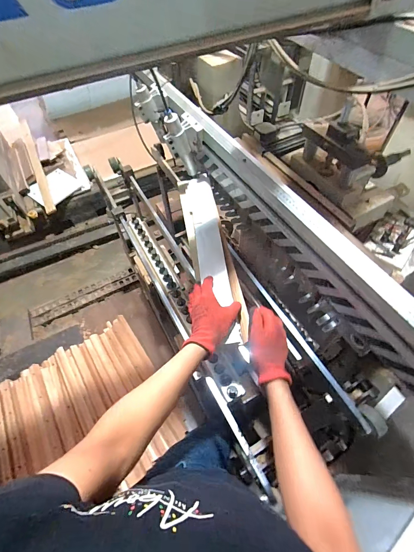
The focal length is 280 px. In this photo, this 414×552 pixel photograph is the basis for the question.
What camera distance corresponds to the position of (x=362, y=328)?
51.2 centimetres

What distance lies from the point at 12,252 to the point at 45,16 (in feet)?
6.064

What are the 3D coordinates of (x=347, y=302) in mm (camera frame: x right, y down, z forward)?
(263, 50, 526)

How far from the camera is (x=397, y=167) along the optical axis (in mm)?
1617

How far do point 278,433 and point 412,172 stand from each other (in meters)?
1.706

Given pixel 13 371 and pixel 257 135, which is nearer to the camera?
pixel 257 135

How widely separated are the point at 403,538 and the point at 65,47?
0.937m

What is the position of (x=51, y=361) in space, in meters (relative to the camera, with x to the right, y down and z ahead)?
(-0.623, 0.341, 1.123)

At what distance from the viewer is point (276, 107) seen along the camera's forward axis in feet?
6.782

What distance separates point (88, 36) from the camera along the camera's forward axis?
1.038 ft

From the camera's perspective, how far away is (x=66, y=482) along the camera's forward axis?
274 mm

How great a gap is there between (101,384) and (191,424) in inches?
14.81

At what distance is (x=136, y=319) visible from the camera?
4.382 feet

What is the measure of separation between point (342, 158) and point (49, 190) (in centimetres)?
175.5

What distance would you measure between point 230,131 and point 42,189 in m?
1.413

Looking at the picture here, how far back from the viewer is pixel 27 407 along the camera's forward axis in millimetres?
1031

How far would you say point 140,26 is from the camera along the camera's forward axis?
0.332m

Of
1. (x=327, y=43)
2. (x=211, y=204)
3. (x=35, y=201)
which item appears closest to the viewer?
(x=327, y=43)

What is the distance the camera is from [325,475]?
40.7 cm

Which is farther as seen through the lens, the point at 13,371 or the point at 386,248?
the point at 13,371

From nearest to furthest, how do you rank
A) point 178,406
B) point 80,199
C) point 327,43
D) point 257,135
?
point 327,43, point 257,135, point 178,406, point 80,199

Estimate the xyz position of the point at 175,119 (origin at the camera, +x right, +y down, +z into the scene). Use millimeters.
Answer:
(-82, -401, 717)

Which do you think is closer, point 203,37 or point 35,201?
point 203,37
